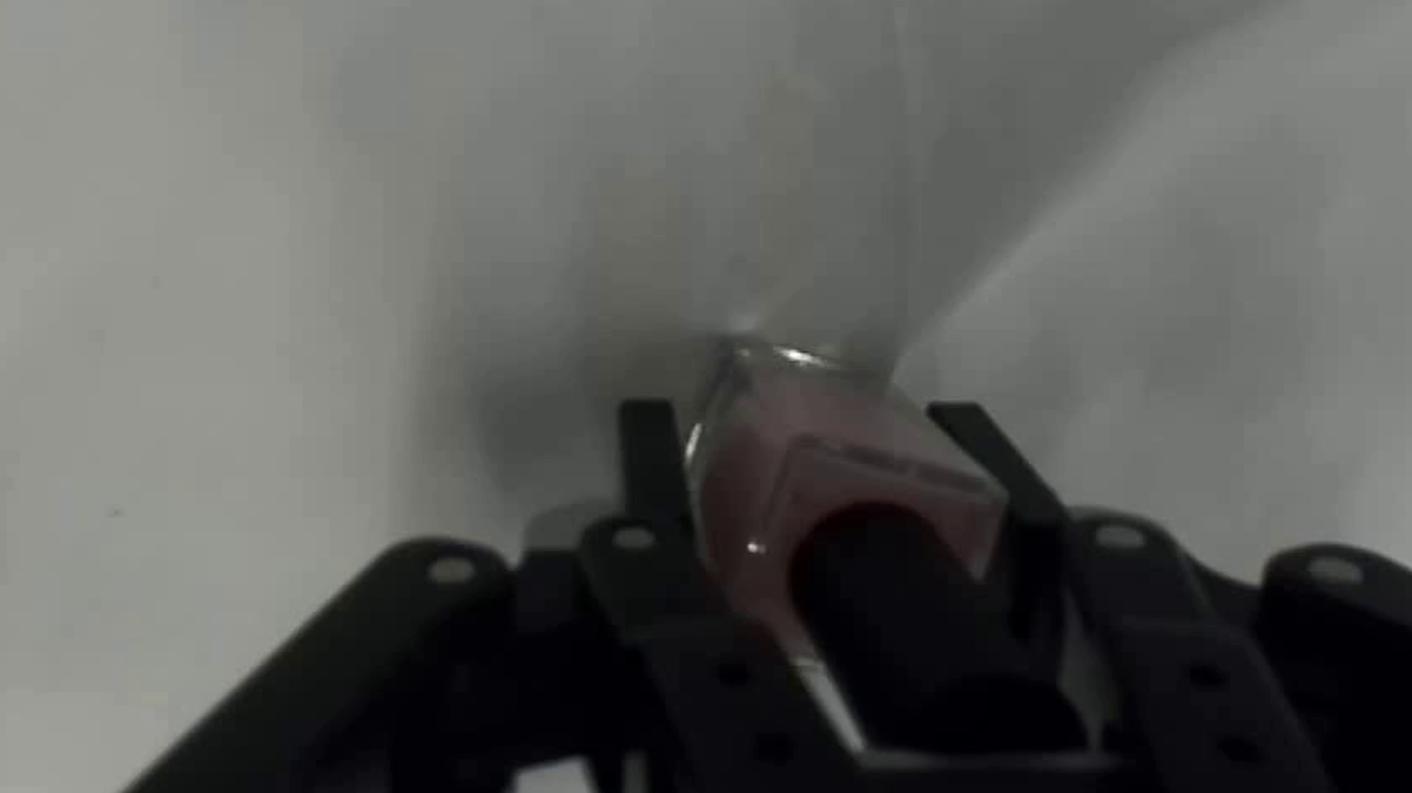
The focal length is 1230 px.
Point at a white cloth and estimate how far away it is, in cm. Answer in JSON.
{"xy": [84, 204], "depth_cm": 16.4}
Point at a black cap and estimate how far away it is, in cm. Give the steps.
Position in the image: (900, 624)
Edge pixels: (846, 695), (998, 608)
Apparent size = √((998 − 846)² + (695 − 608)²) = 175 px
Physical size ≈ 1.7 cm
Depth = focal length × physical size / apparent size = 1230 × 1.7 / 175 = 11.9 cm
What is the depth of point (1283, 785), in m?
0.084
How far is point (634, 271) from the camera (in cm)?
17.4
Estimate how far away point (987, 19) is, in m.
0.169
